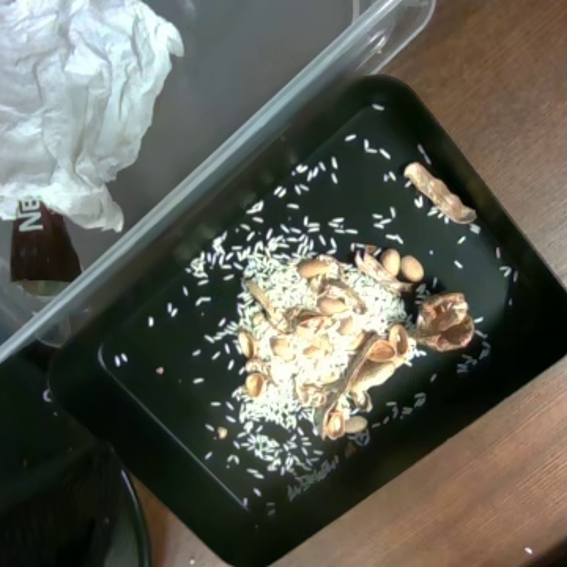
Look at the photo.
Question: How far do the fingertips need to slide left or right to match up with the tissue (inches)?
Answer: 6.2in left

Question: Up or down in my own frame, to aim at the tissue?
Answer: Up

